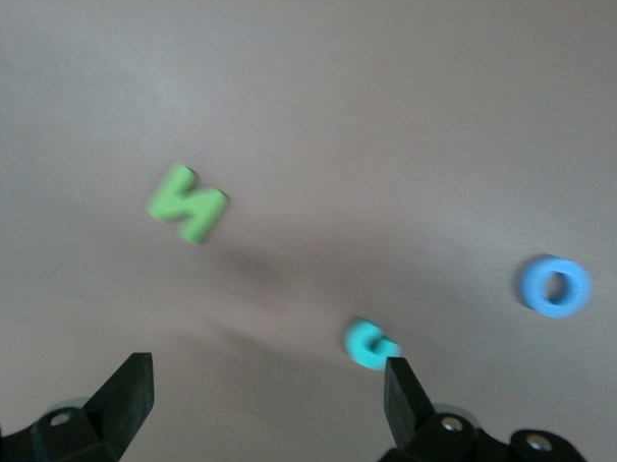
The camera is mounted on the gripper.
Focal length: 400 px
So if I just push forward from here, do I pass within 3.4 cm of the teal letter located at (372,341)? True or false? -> false
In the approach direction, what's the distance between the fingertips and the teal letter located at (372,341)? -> 5.4 cm
